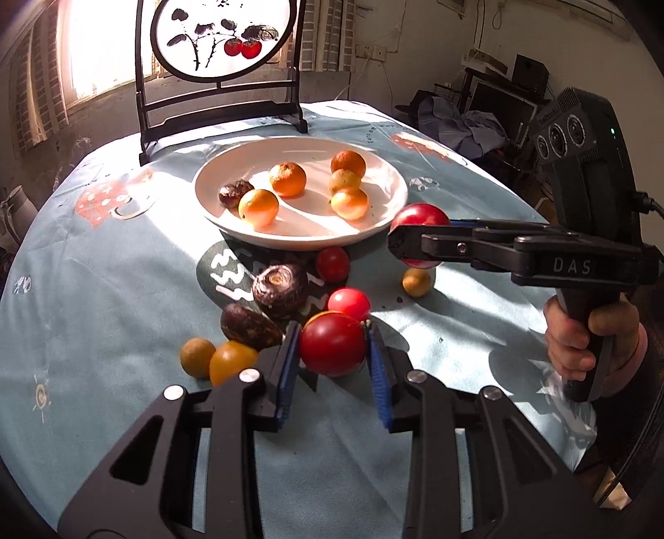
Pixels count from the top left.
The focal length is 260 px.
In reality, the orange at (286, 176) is four centimetres wide.
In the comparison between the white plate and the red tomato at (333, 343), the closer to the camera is the red tomato.
